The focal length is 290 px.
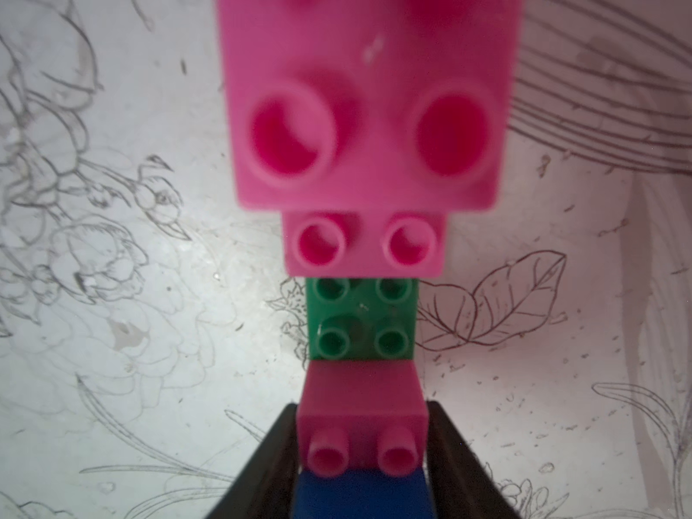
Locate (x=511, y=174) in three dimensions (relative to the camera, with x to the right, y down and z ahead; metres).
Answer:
(0.052, -0.025, 0.088)

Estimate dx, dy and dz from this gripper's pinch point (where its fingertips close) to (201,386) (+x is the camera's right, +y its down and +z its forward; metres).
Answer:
(-0.061, -0.004, 0.021)

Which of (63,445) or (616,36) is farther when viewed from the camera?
(63,445)

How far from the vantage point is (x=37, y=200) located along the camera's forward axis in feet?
0.315

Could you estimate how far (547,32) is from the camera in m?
0.076

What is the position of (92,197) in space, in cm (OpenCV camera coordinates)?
(-7.8, -1.8, 9.5)

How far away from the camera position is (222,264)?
0.330ft

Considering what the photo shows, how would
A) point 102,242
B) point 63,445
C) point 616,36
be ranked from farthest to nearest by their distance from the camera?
point 63,445 → point 102,242 → point 616,36

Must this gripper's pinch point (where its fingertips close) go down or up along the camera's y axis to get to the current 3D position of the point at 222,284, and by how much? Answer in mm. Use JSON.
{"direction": "up", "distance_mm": 41}

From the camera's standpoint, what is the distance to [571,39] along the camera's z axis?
0.076 metres

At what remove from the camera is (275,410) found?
0.392 ft

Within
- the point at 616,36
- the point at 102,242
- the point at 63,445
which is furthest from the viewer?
the point at 63,445

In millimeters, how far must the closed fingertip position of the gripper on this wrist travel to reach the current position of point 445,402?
40

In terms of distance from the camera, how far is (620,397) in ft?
0.373

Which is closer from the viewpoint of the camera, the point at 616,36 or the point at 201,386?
the point at 616,36

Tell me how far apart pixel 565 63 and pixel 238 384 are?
146 millimetres

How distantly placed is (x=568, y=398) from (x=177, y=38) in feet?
0.579

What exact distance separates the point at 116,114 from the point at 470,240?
0.370ft

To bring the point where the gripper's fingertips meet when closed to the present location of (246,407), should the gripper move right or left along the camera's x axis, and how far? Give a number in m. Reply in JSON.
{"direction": "left", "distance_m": 0.045}

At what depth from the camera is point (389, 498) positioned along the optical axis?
0.216 feet

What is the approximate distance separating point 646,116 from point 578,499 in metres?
0.154

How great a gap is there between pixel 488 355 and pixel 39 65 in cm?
16.4

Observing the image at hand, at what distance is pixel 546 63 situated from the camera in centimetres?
7.9

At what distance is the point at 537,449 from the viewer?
123mm

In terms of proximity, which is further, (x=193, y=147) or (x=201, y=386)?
(x=201, y=386)

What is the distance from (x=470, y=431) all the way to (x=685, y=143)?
11.9 centimetres

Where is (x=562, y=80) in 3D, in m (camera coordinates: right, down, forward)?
(0.062, -0.048, 0.080)
